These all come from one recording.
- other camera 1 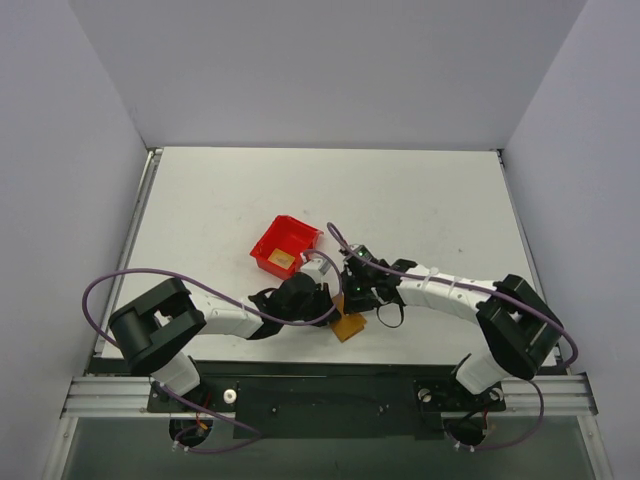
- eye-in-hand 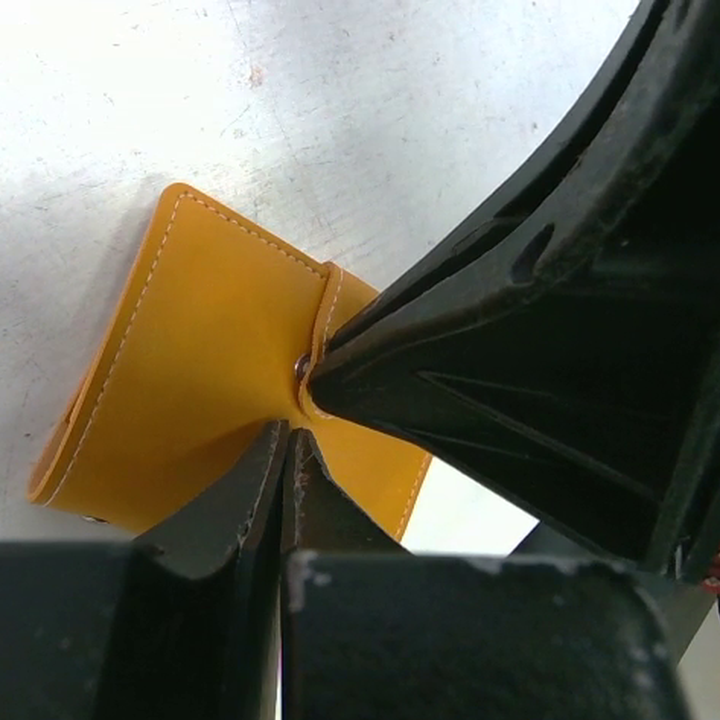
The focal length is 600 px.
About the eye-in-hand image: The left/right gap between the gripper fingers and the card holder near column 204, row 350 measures 0.019 m to the left.
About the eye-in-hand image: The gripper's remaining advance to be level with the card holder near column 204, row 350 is 0.009 m.
